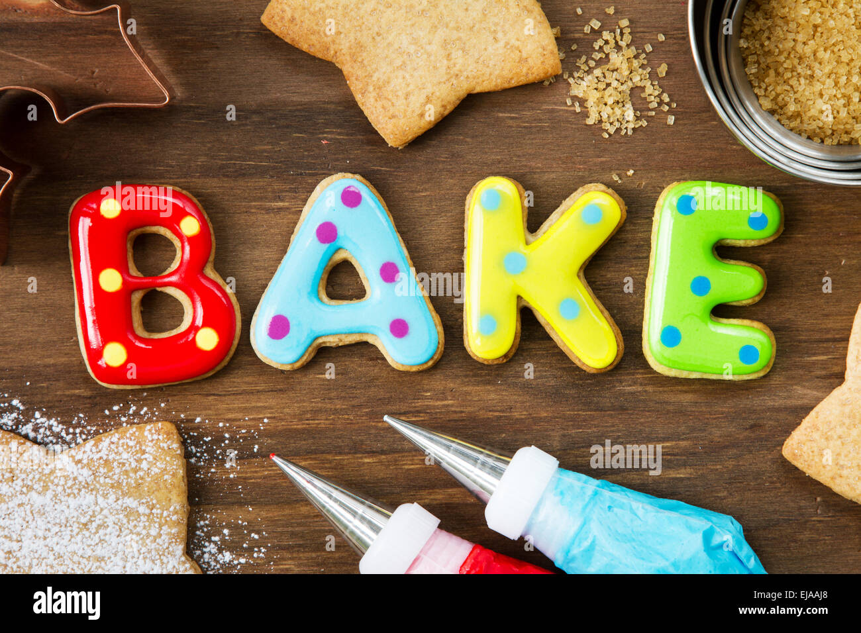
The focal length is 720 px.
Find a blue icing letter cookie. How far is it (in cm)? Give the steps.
Pixel: (338, 320)
Edge pixels: (329, 177), (355, 341)
Span in pixels = sqrt((355 - 329)^2 + (341 - 177)^2) = 166 px
Physical span ≈ 5.4 cm
Distance from the camera = focal length * physical span / span in pixels = 720 * 5.4 / 166 = 23.4 cm
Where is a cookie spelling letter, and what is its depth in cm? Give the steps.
Pixel: (128, 289)
Edge pixels: (117, 185), (175, 381)
Span in pixels = sqrt((175 - 117)^2 + (381 - 185)^2) = 204 px
Physical span ≈ 6.7 cm
Distance from the camera = focal length * physical span / span in pixels = 720 * 6.7 / 204 = 23.6 cm
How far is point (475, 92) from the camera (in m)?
0.23
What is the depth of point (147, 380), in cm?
23.7
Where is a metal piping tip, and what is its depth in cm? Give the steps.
Pixel: (458, 457)
Edge pixels: (383, 417), (499, 480)
Span in pixels = sqrt((499 - 383)^2 + (480 - 417)^2) = 132 px
Physical span ≈ 4.1 cm
Distance from the camera = focal length * physical span / span in pixels = 720 * 4.1 / 132 = 22.4 cm
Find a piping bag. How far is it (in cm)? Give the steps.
Pixel: (588, 513)
Edge pixels: (384, 418), (763, 573)
Span in pixels = sqrt((763 - 384)^2 + (573 - 418)^2) = 409 px
Physical span ≈ 12.6 cm
Distance from the camera = focal length * physical span / span in pixels = 720 * 12.6 / 409 = 22.2 cm
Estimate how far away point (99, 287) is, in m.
0.23
